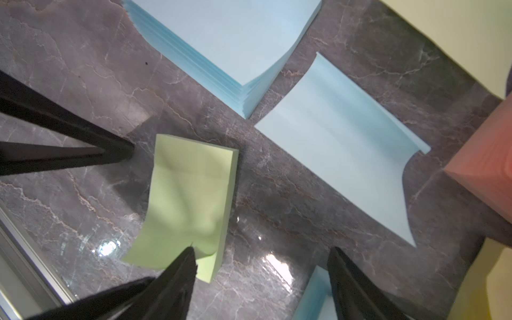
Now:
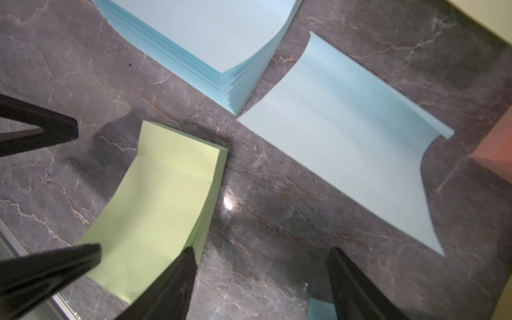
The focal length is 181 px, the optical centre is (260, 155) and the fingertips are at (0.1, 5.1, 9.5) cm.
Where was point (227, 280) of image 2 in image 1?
[227, 268]
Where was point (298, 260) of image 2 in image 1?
[293, 252]
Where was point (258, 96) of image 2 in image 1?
[266, 103]
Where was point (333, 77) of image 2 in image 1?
[334, 93]
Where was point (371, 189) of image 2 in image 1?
[361, 193]
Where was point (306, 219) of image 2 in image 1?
[302, 215]
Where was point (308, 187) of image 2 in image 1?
[306, 187]
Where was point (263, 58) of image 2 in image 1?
[275, 71]
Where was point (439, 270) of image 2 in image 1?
[412, 264]
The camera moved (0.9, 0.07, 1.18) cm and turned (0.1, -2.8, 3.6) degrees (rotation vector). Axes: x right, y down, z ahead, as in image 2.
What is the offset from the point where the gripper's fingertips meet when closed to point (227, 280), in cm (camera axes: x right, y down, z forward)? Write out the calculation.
Match in image 1: (227, 268)
Lens distortion: small
Without the rotation = (227, 268) rotated by (-0.1, 2.8, -3.6) degrees = (243, 269)
Disparity in x = 243 − 227 = 16 px
Pixels from centre = 243 − 260 = -17 px
Depth = (focal length × move right − pixels from centre × move ahead) ÷ disparity = (181 × 0.9 − (-17) × 1.18) ÷ 16 = (162.9 − (-20.06)) ÷ 16 = 182.96 ÷ 16 = 11.4 cm
Right of the camera ≈ -2.1 cm
Down from the camera ≈ 7.4 cm
From the fingertips = (right, down, depth) − fingertips = (-2.1, 7.4, 11.4) − (0.1, 5.1, 9.5) = (-2.2, 2.3, 1.9) cm
Between the fingers? no
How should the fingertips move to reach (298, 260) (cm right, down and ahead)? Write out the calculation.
Match in image 1: (293, 252)
Lens distortion: small
Without the rotation = (293, 252) rotated by (-0.1, 2.8, -3.6) degrees = (308, 251)
Disparity in x = 308 − 298 = 10 px
Pixels from centre = 308 − 260 = 48 px
Depth = (focal length × move right − pixels from centre × move ahead) ÷ disparity = (181 × 0.9 − 48 × 1.18) ÷ 10 = (162.9 − 56.64) ÷ 10 = 106.26 ÷ 10 = 10.6 cm
Right of the camera ≈ 2.3 cm
Down from the camera ≈ 5.8 cm
From the fingertips = (right, down, depth) − fingertips = (2.3, 5.8, 10.6) − (0.1, 5.1, 9.5) = (2.2, 0.7, 1.1) cm
Between the fingers? maybe
